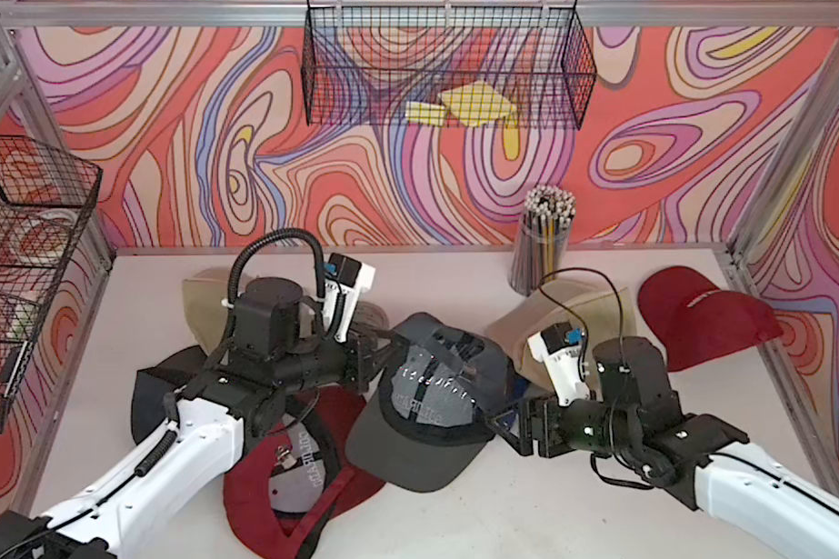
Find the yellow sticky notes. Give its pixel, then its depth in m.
(473, 102), 0.923 m
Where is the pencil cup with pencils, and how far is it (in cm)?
(544, 230), 104.6 cm
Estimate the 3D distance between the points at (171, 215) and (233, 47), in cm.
35.5
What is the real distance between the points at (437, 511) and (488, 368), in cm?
22.8
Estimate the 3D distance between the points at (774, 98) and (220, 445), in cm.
98.5
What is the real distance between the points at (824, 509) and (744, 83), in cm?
74.4
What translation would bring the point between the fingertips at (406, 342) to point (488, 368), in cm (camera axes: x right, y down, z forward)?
10.2, 3.4, 2.2
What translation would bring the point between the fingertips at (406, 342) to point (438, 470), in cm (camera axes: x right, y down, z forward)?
4.6, 18.1, 11.3
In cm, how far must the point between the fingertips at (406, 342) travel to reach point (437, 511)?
26.4
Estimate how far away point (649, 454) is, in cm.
63.0
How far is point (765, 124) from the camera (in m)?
1.07
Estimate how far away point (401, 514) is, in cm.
91.4
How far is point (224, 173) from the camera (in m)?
1.15
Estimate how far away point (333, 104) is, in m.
1.05
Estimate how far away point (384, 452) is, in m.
0.89
